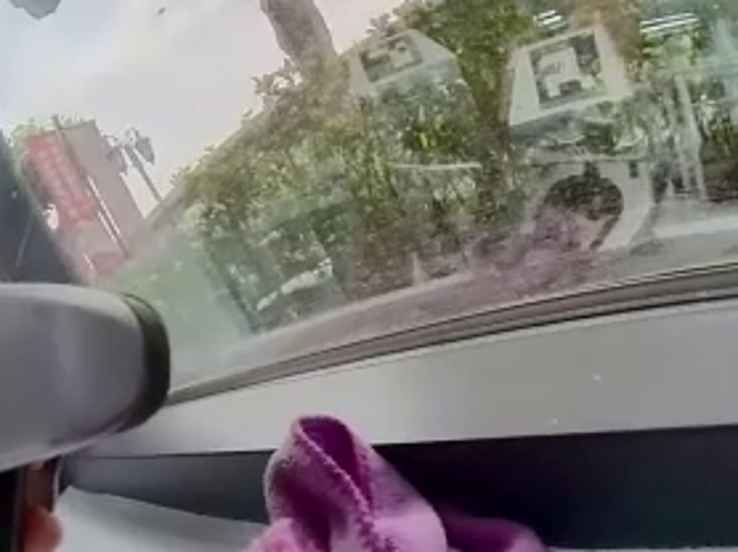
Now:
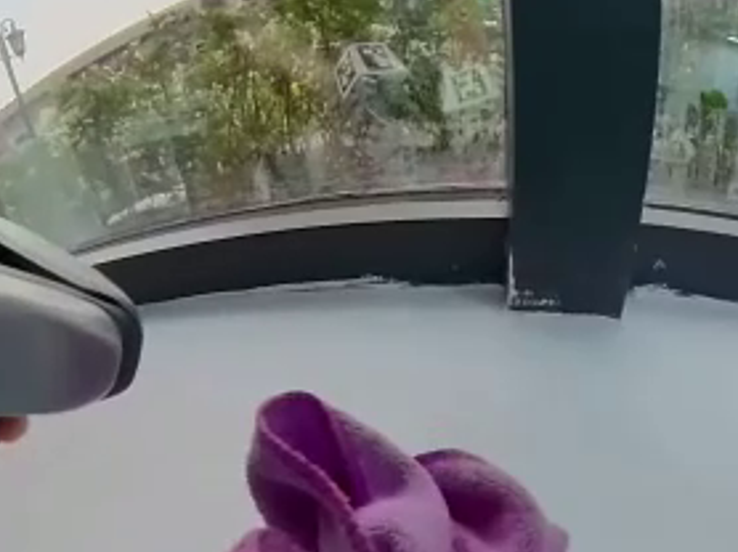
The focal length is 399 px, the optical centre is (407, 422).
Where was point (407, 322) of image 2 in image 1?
out of view
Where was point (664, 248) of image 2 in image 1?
out of view
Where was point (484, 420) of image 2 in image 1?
out of view
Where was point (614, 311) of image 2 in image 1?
out of view
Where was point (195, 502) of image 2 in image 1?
out of view
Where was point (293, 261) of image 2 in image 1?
out of view
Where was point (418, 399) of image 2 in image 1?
out of view
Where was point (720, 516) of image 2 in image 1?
out of view
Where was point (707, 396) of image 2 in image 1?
out of view
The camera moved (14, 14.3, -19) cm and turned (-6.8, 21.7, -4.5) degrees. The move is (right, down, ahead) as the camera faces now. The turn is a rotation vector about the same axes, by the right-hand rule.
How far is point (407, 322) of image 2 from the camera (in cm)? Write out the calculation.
In image 1: out of view, so can't triangulate
Depth by eye ≈ 25.6 cm
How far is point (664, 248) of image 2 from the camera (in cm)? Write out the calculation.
In image 1: out of view, so can't triangulate
Depth by eye ≈ 24.0 cm
